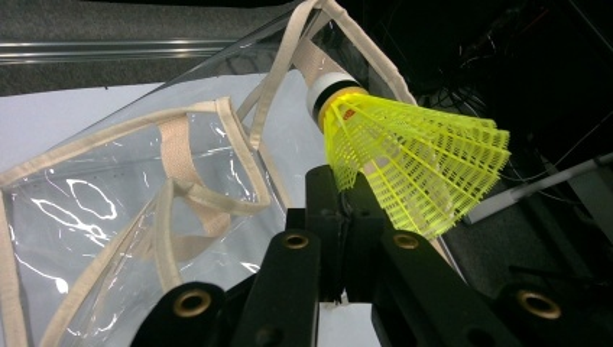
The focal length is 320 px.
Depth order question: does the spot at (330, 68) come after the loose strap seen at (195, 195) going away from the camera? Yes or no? Yes
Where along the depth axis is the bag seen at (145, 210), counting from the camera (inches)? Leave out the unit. 7.4
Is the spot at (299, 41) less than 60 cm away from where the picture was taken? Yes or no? Yes
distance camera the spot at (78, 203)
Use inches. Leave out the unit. 11.0
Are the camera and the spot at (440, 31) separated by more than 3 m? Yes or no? No
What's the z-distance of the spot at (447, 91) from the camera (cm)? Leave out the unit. 165.5
